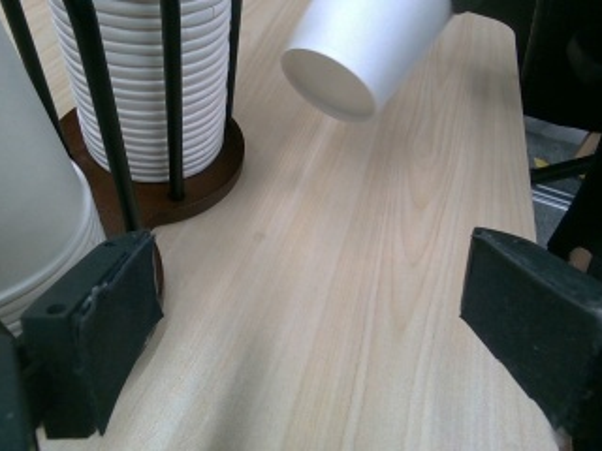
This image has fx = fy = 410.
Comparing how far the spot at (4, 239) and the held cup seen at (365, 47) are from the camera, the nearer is the spot at (4, 239).
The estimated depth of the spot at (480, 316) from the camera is 9 centimetres.
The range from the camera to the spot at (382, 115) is 31 centimetres.
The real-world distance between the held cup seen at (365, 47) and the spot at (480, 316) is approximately 13 centimetres.
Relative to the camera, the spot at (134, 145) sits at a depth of 18 centimetres.
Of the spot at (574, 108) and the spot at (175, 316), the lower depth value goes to the spot at (175, 316).
